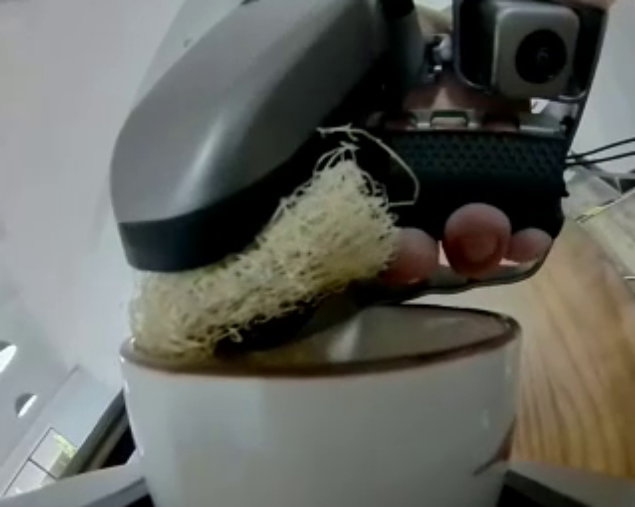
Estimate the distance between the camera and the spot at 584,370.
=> approx. 21 centimetres
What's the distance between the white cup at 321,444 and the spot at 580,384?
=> approx. 30 centimetres
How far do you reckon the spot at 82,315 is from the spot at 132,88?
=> approx. 311 centimetres
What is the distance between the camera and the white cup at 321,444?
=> approx. 4 centimetres
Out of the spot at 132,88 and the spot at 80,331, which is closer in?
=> the spot at 132,88
